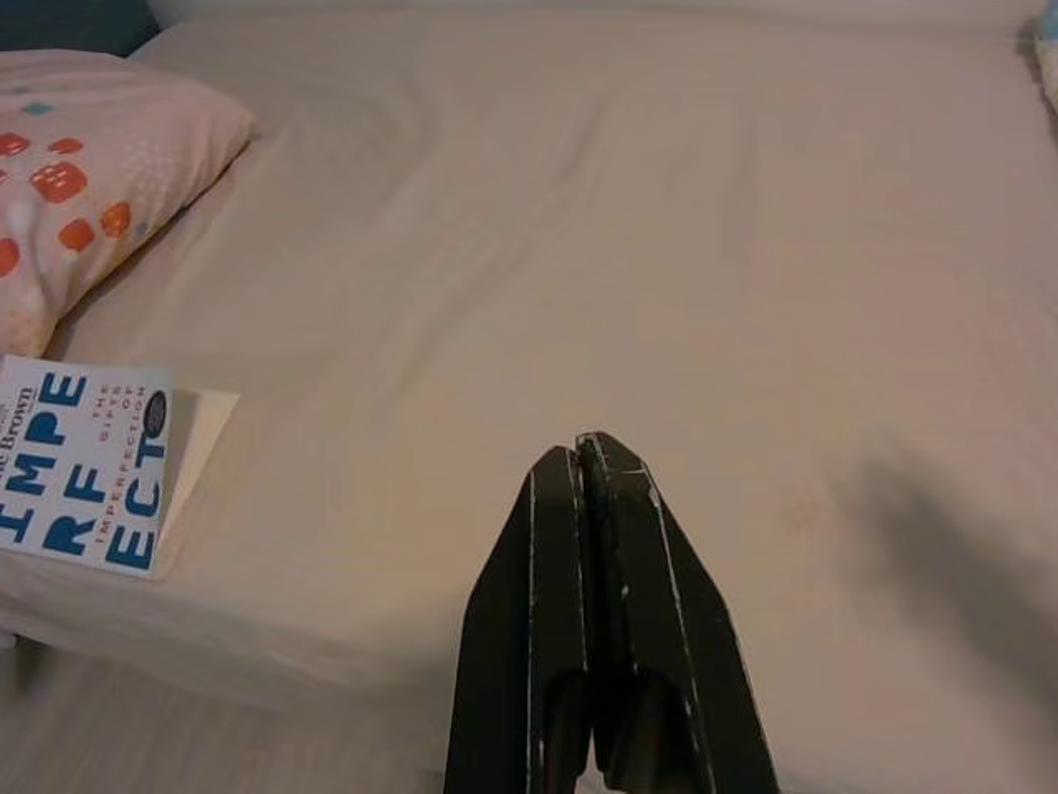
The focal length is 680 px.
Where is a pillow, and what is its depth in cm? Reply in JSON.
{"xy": [111, 144], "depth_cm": 64.8}
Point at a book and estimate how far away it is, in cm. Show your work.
Pixel: (83, 429)
Endpoints: (71, 561), (89, 367)
Size in pixels = √((89 - 71)² + (561 - 367)²) = 195 px
Physical size ≈ 14.6 cm
Distance from the camera = focal length · physical size / size in pixels = 680 · 14.6 / 195 = 50.9 cm
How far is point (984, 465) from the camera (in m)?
0.438
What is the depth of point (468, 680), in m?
0.067
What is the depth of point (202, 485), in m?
0.477
